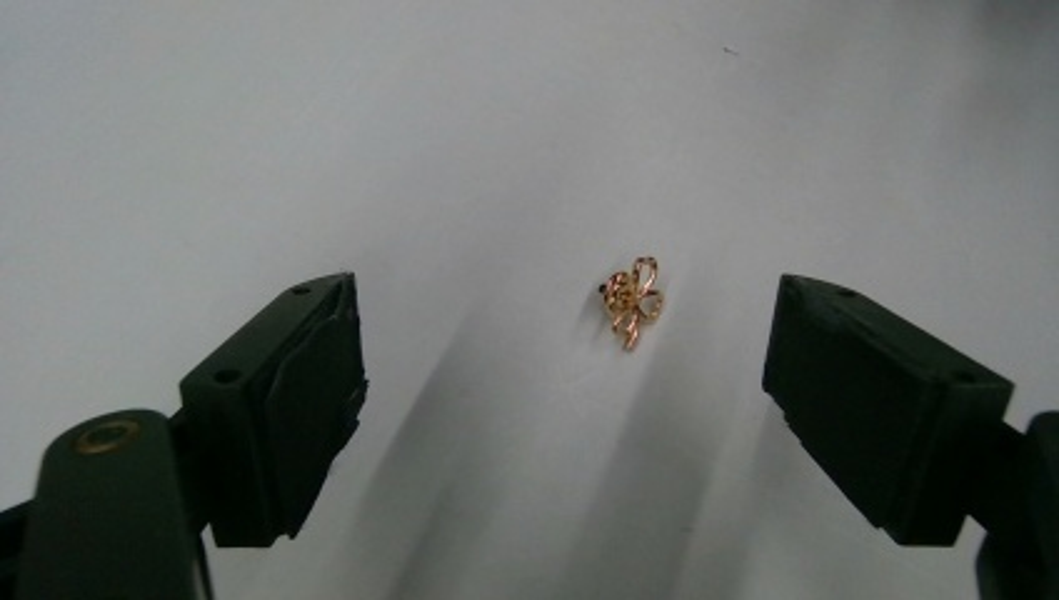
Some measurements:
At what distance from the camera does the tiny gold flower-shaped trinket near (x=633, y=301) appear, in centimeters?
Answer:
12.9 centimeters
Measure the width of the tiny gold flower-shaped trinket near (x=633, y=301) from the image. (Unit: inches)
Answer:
0.5 inches
